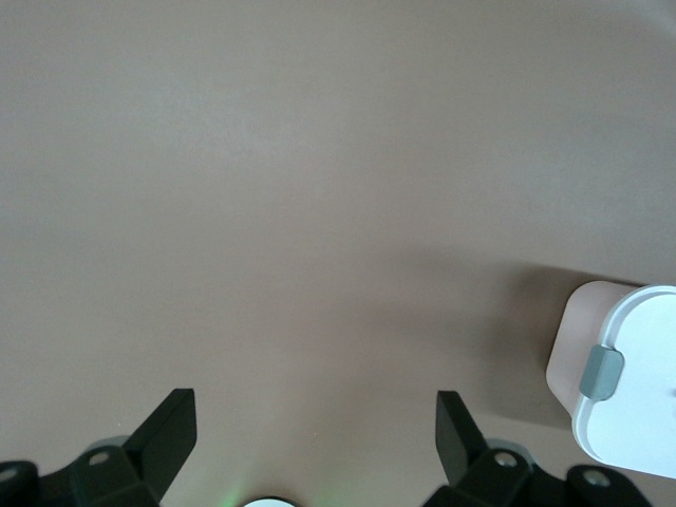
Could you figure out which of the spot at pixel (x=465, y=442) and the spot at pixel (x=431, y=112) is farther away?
the spot at pixel (x=431, y=112)
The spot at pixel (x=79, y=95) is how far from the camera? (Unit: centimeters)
59.0cm
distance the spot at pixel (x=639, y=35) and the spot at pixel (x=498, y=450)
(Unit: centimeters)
69.2cm
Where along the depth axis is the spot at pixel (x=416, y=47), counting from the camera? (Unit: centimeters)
57.3cm
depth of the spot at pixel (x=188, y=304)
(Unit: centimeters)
64.4cm
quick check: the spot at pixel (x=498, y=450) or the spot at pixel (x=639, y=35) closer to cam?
the spot at pixel (x=498, y=450)
